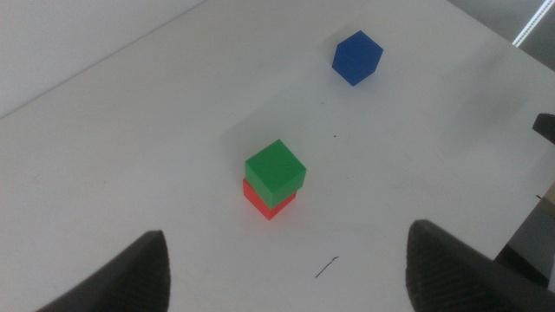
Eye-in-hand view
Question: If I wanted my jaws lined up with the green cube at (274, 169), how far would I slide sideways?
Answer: 0.3 inches to the left

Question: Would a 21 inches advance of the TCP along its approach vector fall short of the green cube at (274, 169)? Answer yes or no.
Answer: No

